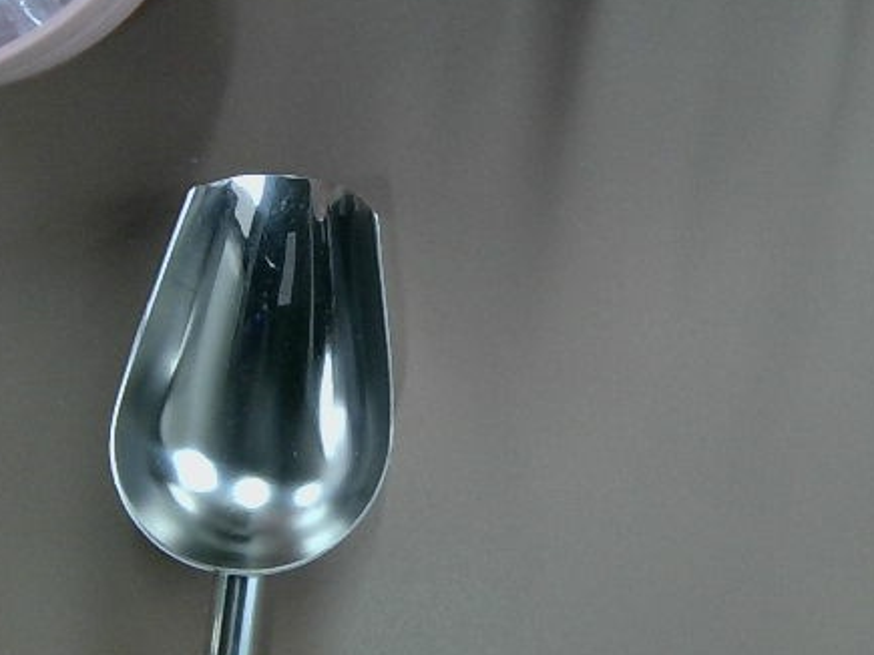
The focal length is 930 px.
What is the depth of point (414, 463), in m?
0.37
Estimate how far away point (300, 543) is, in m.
0.33
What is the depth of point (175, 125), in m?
0.36
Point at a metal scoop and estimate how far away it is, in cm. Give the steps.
Pixel: (260, 406)
Edge pixels: (111, 470), (347, 536)
Size in pixels = √((347 - 111)² + (536 - 470)²) = 245 px
Physical size ≈ 8.4 cm
Distance = focal length · physical size / size in pixels = 930 · 8.4 / 245 = 31.9 cm
